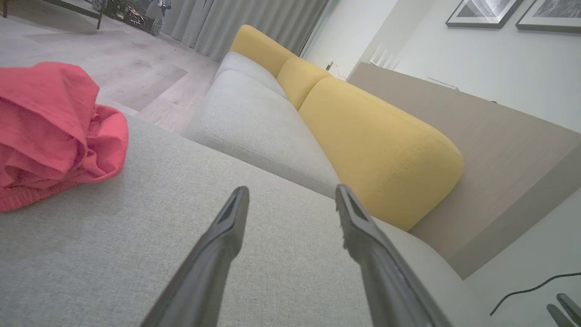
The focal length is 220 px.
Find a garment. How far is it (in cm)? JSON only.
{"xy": [50, 131], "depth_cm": 17.6}
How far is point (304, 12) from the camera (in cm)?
328.0
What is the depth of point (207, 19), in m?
3.10
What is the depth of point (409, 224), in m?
0.88
